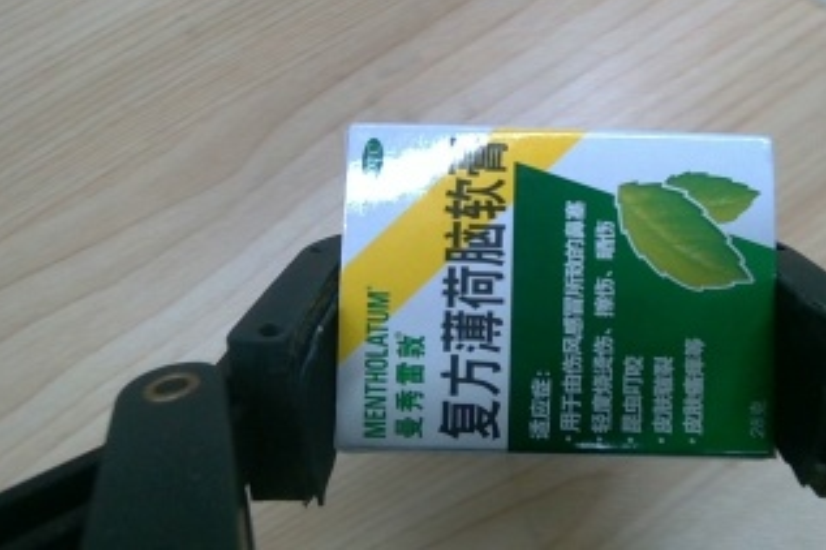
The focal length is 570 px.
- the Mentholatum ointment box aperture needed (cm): 6.2
